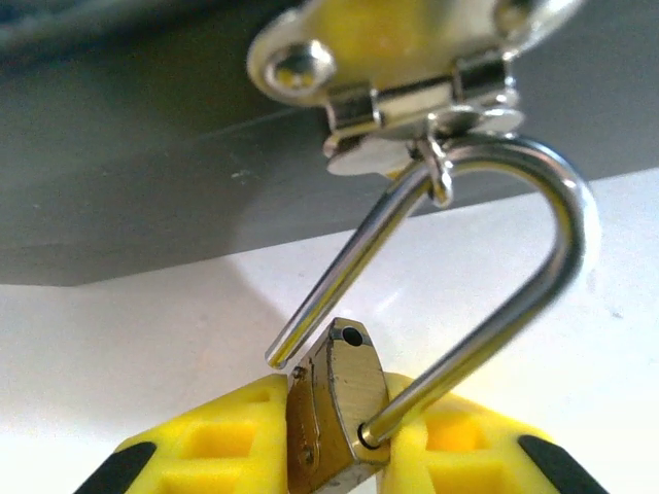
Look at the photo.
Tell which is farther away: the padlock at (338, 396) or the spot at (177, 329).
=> The spot at (177, 329).
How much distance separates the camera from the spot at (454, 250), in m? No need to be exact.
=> About 0.10 m.
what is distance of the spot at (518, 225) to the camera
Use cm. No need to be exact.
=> About 10 cm.
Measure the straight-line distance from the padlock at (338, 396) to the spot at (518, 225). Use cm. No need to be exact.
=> About 6 cm.
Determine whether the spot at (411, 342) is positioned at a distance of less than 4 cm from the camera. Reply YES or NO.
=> NO.
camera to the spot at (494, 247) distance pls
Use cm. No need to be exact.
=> About 10 cm.
